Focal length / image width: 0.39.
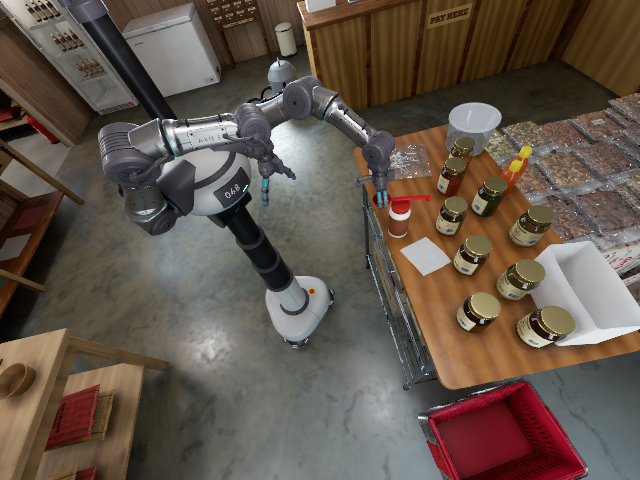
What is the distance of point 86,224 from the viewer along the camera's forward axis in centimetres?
277.9

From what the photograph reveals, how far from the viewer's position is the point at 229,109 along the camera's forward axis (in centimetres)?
356.7

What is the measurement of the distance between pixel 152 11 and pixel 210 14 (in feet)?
2.718

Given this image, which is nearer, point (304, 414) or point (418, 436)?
point (418, 436)

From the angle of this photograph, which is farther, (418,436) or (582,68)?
(582,68)

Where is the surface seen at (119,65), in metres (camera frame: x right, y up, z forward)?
(-0.397, 0.345, 0.529)

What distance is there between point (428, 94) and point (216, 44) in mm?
3307

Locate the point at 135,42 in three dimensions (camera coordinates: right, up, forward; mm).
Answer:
(-2364, 2530, 3427)

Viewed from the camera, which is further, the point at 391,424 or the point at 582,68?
the point at 582,68

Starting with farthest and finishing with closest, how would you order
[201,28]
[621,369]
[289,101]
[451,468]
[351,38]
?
[201,28] → [351,38] → [621,369] → [451,468] → [289,101]

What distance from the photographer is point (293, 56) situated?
4114 millimetres

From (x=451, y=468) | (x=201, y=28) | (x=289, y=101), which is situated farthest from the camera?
(x=201, y=28)

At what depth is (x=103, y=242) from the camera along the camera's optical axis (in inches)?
102.02

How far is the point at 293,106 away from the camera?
2.113 ft

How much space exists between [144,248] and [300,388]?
6.235 ft

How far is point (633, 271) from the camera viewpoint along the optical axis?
114.1 cm

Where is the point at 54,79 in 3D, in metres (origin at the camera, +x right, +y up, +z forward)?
(-3.622, 2.190, 3.650)

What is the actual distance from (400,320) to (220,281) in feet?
4.540

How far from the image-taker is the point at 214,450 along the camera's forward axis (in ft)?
4.989

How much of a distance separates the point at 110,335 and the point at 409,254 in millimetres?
2317

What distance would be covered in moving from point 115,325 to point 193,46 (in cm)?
356.9

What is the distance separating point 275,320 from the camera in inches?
63.27

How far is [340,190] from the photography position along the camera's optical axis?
2441 mm
